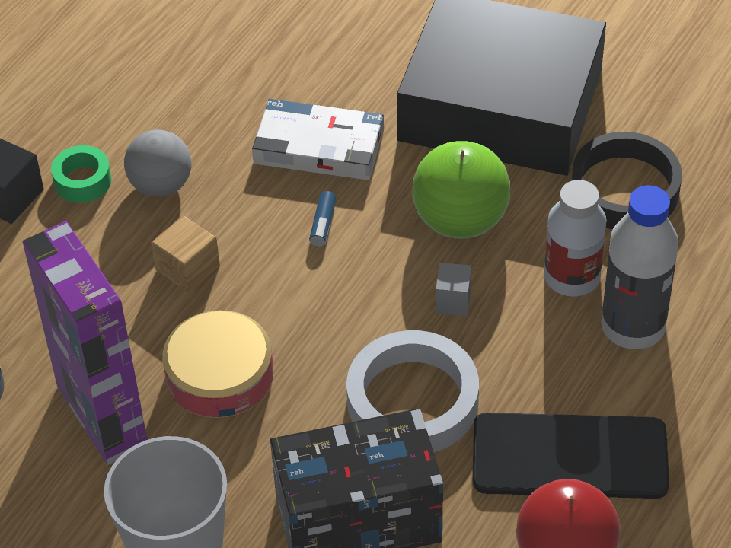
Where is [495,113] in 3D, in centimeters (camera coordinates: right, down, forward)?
(10.9, -13.5, 168.3)

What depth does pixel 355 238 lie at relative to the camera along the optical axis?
1.677 m

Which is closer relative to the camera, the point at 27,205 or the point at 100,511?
the point at 100,511

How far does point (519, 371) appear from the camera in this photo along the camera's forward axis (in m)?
1.587

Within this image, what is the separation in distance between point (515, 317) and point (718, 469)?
0.685 ft

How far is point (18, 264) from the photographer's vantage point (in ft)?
5.471

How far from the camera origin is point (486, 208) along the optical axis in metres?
1.628

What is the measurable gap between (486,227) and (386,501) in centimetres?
30.6

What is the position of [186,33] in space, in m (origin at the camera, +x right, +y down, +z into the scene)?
(-0.163, -0.220, 1.837)

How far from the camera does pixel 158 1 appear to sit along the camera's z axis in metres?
1.865

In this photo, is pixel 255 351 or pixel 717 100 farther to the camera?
pixel 717 100

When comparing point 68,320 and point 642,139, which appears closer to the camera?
point 68,320

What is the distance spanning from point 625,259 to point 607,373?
110 mm

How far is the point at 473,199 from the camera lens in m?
1.621

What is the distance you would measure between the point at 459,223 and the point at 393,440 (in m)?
0.248

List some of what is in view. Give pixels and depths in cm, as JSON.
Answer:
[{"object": "box", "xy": [359, 485], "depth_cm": 142.7}]

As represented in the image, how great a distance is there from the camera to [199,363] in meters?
1.555

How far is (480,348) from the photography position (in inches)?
63.05
